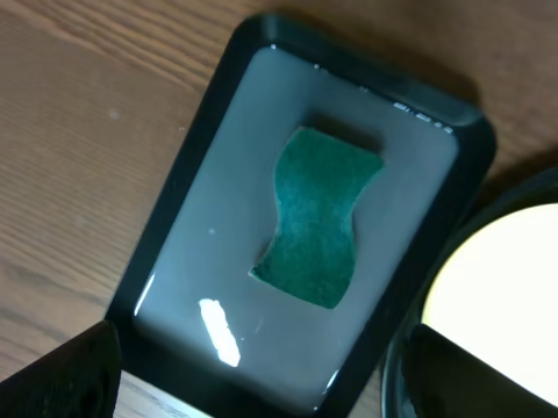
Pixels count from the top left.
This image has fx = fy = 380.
Out of the sponge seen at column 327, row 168 and the pale yellow round plastic plate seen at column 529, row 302, the TCP is closer to the sponge.
